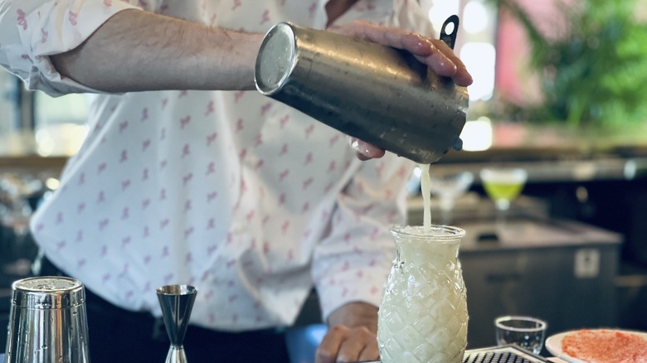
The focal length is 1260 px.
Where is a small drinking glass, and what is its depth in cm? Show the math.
Pixel: (521, 332)
Endpoints: (494, 325), (544, 336)
Span in the image = sqrt((544 - 494)**2 + (336 - 325)**2) = 51 px
True span ~ 5.1 cm
Depth = focal length * true span / span in the image = 1260 * 5.1 / 51 = 126.0 cm
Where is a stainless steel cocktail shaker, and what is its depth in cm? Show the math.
Pixel: (365, 90)
Endpoints: (259, 52), (463, 125)
Span in the image = sqrt((463 - 259)**2 + (125 - 52)**2) = 217 px
True span ~ 17.2 cm
Depth = focal length * true span / span in the image = 1260 * 17.2 / 217 = 99.9 cm
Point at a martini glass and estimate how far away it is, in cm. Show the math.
Pixel: (503, 186)
Endpoints: (498, 221), (505, 168)
Span in the image = sqrt((505 - 498)**2 + (221 - 168)**2) = 53 px
True span ~ 10.6 cm
Depth = focal length * true span / span in the image = 1260 * 10.6 / 53 = 252.0 cm
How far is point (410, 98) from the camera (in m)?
1.011
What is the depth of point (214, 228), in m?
1.393
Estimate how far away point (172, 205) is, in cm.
138.2
